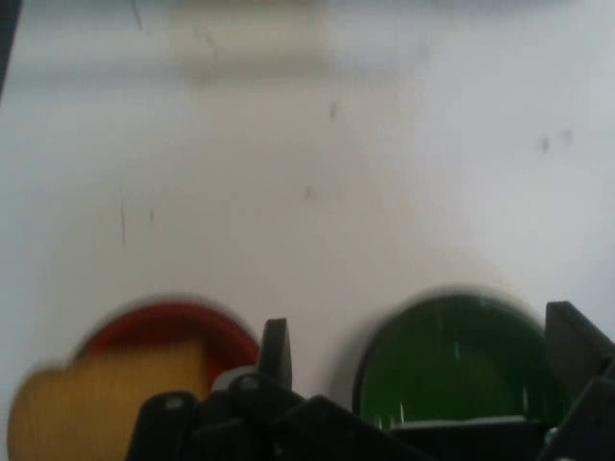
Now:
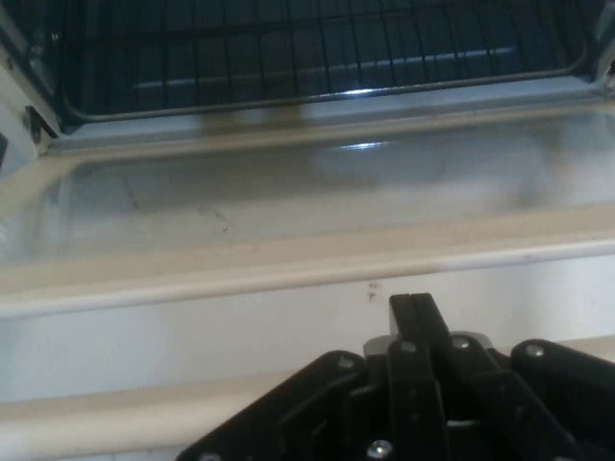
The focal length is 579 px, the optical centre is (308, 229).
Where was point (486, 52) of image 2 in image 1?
out of view
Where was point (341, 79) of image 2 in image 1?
out of view
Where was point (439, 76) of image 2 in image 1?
out of view
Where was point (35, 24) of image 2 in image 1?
out of view
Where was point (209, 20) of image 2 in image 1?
out of view
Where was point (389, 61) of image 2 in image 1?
out of view
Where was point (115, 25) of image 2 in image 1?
out of view
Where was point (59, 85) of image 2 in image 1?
out of view
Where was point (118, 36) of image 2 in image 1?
out of view
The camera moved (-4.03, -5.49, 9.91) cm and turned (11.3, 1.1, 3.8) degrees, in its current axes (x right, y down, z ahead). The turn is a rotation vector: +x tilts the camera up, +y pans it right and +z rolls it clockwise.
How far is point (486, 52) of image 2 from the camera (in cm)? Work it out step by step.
Match in image 1: out of view, so can't triangulate
Estimated depth ~ 45.4 cm
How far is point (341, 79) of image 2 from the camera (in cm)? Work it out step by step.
Match in image 1: out of view, so can't triangulate
Estimated depth ~ 44.9 cm
